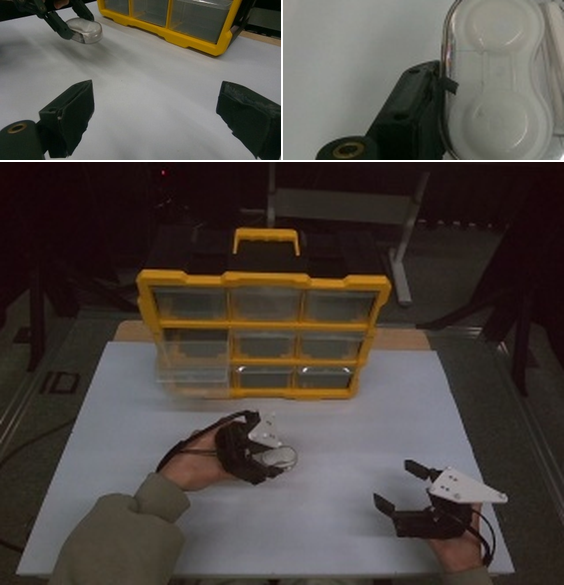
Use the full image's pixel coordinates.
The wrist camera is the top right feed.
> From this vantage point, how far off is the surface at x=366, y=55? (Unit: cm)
about 19.9 centimetres
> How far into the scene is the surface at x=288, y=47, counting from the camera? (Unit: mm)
about 213 millimetres
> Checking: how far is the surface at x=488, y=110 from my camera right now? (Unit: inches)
about 3.0 inches
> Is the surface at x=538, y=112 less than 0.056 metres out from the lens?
no
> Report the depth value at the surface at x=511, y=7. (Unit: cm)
about 8.6 centimetres
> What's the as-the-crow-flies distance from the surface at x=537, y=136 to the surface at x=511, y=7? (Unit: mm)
about 33 millimetres
